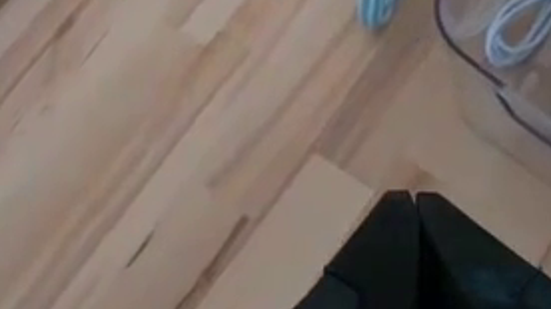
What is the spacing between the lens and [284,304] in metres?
0.355

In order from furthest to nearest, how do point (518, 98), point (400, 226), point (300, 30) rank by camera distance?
1. point (300, 30)
2. point (518, 98)
3. point (400, 226)

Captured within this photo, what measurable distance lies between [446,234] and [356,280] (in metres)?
0.019

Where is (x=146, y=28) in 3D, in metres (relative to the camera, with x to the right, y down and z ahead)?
(-0.080, -0.081, 0.421)

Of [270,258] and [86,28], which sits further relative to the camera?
[86,28]

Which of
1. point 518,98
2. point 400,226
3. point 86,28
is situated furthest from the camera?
point 86,28

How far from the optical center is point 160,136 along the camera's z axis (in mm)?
398

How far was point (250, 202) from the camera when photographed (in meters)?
0.374

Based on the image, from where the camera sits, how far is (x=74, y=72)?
424mm

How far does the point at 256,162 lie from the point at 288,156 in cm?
1.9

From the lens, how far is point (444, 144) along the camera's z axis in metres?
0.357

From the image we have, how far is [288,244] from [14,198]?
0.169 m

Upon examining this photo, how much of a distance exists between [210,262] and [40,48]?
0.184 metres

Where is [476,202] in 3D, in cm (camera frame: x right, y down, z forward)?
(11.0, 2.6, 34.5)

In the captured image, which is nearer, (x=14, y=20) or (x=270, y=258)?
(x=270, y=258)

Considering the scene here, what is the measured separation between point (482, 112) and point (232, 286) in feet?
0.557

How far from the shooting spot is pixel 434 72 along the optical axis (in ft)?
1.213

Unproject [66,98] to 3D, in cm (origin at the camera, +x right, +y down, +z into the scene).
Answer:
(-12.8, -3.5, 42.0)

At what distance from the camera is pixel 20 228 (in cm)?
40.3

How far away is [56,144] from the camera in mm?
413

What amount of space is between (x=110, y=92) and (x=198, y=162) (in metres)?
0.076

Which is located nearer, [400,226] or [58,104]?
[400,226]

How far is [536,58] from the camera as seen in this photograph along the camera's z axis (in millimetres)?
357
